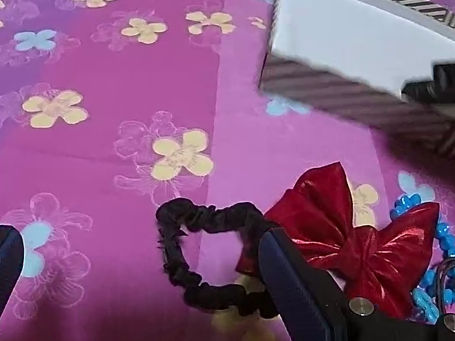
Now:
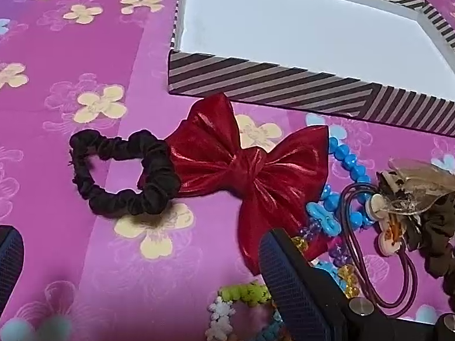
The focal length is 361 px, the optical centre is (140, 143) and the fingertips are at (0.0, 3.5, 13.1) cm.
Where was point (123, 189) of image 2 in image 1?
[229, 283]
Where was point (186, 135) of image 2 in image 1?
[292, 208]
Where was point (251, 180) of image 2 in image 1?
[363, 265]
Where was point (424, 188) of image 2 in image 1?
out of view
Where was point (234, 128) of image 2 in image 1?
[348, 205]
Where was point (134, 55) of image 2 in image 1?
[213, 90]
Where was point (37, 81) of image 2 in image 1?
[100, 118]
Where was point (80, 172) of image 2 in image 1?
[174, 256]
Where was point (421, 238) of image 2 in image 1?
out of view
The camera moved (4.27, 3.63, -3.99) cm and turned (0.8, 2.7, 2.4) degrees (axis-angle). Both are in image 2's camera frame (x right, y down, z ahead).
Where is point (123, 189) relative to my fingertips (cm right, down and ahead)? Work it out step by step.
Same point in image 1: (229, 283)
Lens distortion: significant, but it mostly cancels in the depth
Corrected for the turn = (229, 283) rotated by (-0.8, -2.7, -2.4) degrees = (217, 284)
Disparity in y = 284 − 189 = 95 px
Pixels from centre = 284 − 143 = 141 px
Depth = (focal length × move down − pixels from centre × move ahead) / disparity = (361 × 3.63 − 141 × (-3.99)) / 95 = (1310.43 − (-562.59)) / 95 = 1873.02 / 95 = 19.7 cm
Right of the camera = (x − centre x) × depth / focal length = (123 − 140) × 19.7 / 361 = -0.9 cm
Down from the camera = (y − centre y) × depth / focal length = (189 − 143) × 19.7 / 361 = 2.5 cm
From the fingertips = (right, down, depth) − fingertips = (-0.9, 2.5, 19.7) − (0.0, 3.5, 13.1) = (-0.9, -1.0, 6.6) cm
Would closing now pinch that exact spot? no
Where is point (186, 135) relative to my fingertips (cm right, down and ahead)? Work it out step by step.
Same point in image 1: (292, 208)
Lens distortion: too large to triangulate
Depth ≈ 20.5 cm
Right of the camera = (x − centre x) × depth / focal length = (186 − 140) × 20.5 / 361 = 2.6 cm
Down from the camera = (y − centre y) × depth / focal length = (135 − 143) × 20.5 / 361 = -0.5 cm
From the fingertips = (right, down, depth) − fingertips = (2.6, -0.5, 20.5) − (0.0, 3.5, 13.1) = (2.6, -4.0, 7.4) cm
Would closing now pinch that exact spot? no
